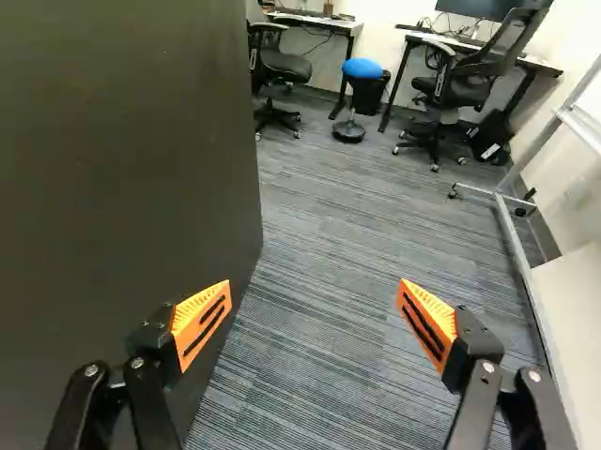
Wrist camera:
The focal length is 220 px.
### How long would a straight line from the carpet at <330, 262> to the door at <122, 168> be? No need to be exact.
Around 995 millimetres.

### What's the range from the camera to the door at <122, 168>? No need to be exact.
Its depth is about 282 millimetres.

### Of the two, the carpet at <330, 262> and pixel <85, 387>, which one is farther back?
The carpet at <330, 262> sits farther back.

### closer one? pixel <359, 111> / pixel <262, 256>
Pixel <262, 256> is the nearer one.

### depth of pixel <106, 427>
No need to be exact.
It's 92 millimetres away.

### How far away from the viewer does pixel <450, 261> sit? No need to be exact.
Its depth is about 1262 millimetres.

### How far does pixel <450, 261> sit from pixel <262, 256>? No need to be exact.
Roughly 1049 millimetres.

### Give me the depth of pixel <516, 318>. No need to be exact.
Depth: 1066 millimetres.

